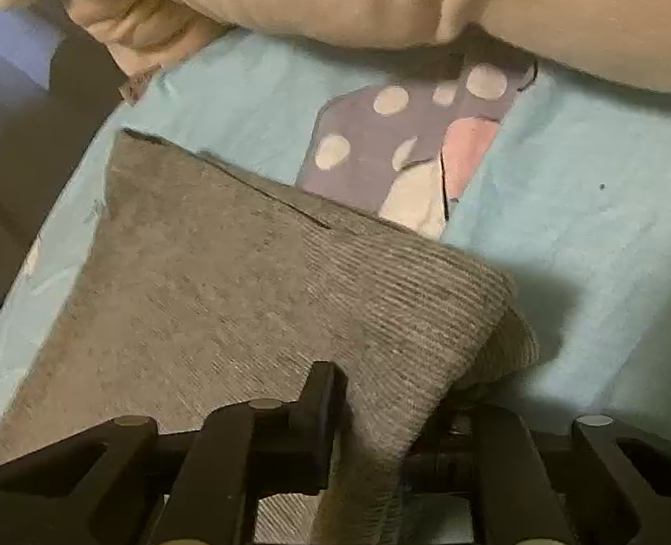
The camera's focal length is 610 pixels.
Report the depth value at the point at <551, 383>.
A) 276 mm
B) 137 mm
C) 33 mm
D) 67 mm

B) 137 mm

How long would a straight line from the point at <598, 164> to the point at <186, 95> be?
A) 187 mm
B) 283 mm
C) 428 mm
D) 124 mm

B) 283 mm

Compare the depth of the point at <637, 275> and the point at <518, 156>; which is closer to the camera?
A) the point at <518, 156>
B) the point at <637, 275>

B) the point at <637, 275>

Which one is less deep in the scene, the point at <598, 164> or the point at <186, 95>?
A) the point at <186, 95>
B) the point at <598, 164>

B) the point at <598, 164>

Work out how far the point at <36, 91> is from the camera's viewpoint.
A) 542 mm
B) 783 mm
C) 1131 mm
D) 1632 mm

C) 1131 mm

